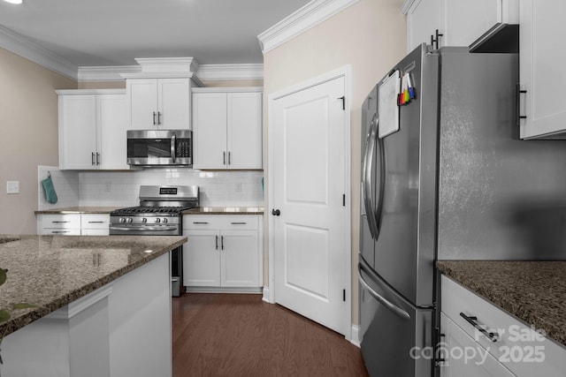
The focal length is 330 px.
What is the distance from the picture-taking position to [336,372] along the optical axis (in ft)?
6.89

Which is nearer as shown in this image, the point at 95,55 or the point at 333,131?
the point at 333,131

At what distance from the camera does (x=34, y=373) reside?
36.6 inches

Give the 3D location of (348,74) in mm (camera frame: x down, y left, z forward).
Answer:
(-874, -505, 2521)

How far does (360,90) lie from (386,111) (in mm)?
901

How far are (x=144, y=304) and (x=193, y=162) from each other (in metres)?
2.60

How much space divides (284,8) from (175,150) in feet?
6.35

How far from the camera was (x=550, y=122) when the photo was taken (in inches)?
43.4

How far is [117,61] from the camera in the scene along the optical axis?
13.4ft

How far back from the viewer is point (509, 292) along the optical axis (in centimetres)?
93

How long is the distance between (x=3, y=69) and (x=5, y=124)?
0.55 m

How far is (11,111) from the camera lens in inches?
130

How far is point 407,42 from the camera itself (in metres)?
2.23

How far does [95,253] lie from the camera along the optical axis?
131 centimetres

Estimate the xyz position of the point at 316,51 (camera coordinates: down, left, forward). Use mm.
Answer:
(-1186, -287, 2848)

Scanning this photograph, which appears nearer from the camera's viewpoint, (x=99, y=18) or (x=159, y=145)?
(x=99, y=18)

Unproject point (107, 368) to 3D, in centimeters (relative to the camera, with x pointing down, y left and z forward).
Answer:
(61, 60, 112)

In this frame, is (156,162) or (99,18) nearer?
(99,18)

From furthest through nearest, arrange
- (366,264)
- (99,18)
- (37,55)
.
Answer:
(37,55) → (99,18) → (366,264)

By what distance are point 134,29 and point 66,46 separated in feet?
3.24

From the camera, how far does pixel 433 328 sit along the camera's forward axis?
51.0 inches

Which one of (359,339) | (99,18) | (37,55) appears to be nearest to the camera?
(359,339)

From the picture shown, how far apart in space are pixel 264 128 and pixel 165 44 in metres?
1.44
